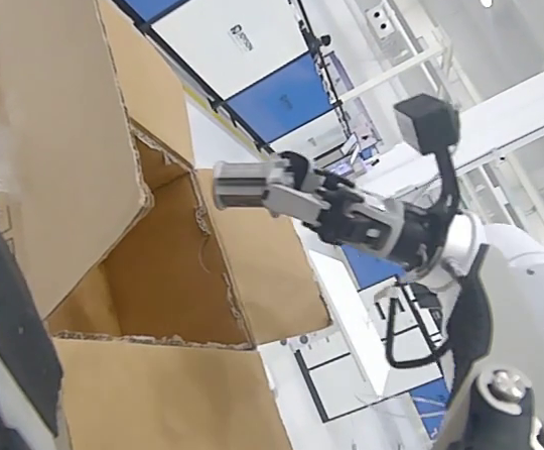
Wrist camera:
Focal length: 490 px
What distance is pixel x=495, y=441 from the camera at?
~3.0 in
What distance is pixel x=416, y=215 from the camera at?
~16.4 in
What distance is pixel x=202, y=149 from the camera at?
~140.5 in
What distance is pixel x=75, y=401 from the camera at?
~9.2 in
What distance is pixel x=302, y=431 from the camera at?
~112.3 in
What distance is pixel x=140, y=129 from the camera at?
~19.0 in
